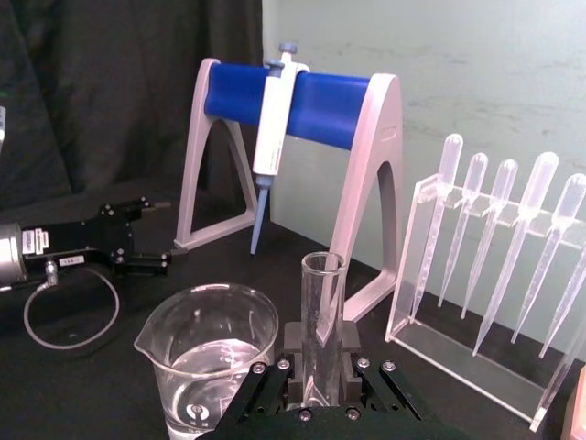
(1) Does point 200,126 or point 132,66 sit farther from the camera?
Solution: point 132,66
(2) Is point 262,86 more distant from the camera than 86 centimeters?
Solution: Nope.
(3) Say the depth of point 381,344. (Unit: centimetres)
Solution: 39.9
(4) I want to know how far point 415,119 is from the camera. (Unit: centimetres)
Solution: 72.3
